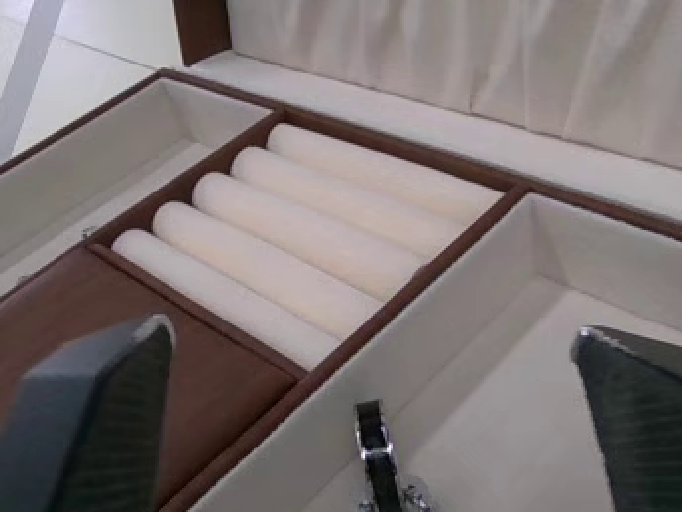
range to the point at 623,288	18.0 cm
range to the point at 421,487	15.6 cm
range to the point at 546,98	20.4 cm
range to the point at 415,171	19.7 cm
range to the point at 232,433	14.1 cm
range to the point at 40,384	7.4 cm
